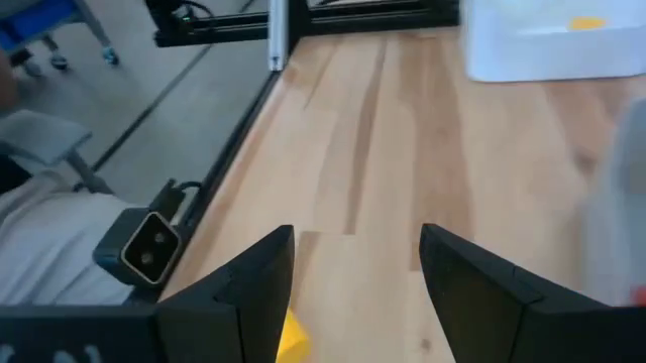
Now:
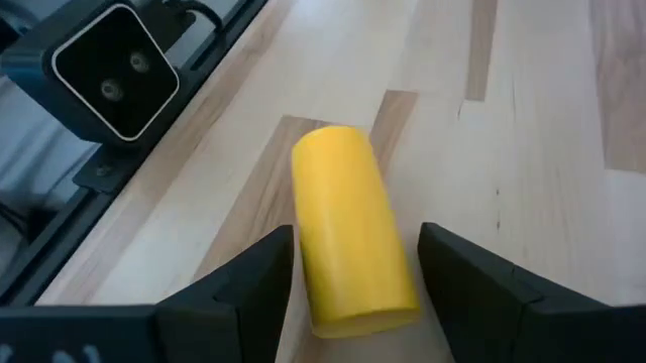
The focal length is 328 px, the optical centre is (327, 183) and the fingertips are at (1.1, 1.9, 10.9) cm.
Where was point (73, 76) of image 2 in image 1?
[130, 258]
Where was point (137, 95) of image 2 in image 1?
[159, 256]
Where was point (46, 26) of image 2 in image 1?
[114, 232]
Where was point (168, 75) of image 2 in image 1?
[174, 239]
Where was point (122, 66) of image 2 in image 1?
[151, 243]
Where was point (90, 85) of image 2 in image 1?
[137, 259]
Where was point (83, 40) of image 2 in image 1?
[134, 238]
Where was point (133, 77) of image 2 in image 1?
[157, 247]
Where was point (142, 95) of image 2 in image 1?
[161, 255]
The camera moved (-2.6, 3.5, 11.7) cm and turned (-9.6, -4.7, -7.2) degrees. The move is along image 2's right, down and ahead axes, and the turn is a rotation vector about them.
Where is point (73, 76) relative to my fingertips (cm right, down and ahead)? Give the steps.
Same point in image 1: (130, 258)
Lens distortion: small
With the camera's turn undone = (130, 258) rotated by (9.6, 4.7, 7.2) degrees = (164, 178)
Parallax in y = 178 - 76 = 102 px
Pixels from centre = 178 - 183 = -5 px
Depth = (focal length × move down - pixels from centre × move ahead) / parallax = (328 × 3.5 - (-5) × 11.7) / 102 = (1148 - (-58.5)) / 102 = 1206.5 / 102 = 11.8 cm
Right of the camera ≈ -9.3 cm
Down from the camera ≈ -3.9 cm
Offset = (right, down, depth) - fingertips = (-9.3, -3.9, 11.8) - (1.1, 1.9, 10.9) = (-10.4, -5.8, 0.9) cm
Between the fingers? no
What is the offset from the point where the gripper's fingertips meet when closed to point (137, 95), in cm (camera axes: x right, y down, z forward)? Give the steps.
Same point in image 1: (159, 256)
Lens distortion: small
With the camera's turn undone = (159, 256) rotated by (9.6, 4.7, 7.2) degrees = (190, 180)
Parallax in y = 180 - 95 = 85 px
Pixels from centre = 180 - 183 = -3 px
Depth = (focal length × move down - pixels from centre × move ahead) / parallax = (328 × 3.5 - (-3) × 11.7) / 85 = (1148 - (-35.1)) / 85 = 1183.1 / 85 = 13.9 cm
Right of the camera = (x - centre x) × depth / focal length = (137 - 327) × 13.9 / 328 = -8.1 cm
Down from the camera = (y - centre y) × depth / focal length = (95 - 183) × 13.9 / 328 = -3.7 cm
Offset = (right, down, depth) - fingertips = (-8.1, -3.7, 13.9) - (1.1, 1.9, 10.9) = (-9.2, -5.6, 3.0) cm
Between the fingers? no
